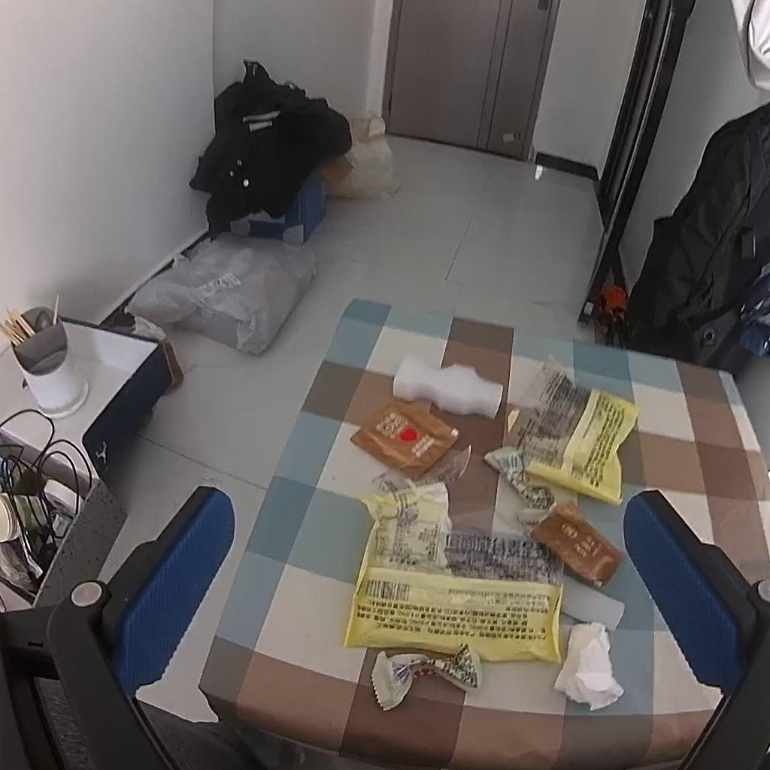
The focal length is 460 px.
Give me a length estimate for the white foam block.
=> ~91 mm
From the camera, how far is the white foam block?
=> ~379 mm
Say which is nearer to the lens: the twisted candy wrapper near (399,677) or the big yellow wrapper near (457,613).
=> The twisted candy wrapper
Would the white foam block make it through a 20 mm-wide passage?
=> No
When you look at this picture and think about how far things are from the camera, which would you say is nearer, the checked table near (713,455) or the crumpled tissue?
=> The crumpled tissue
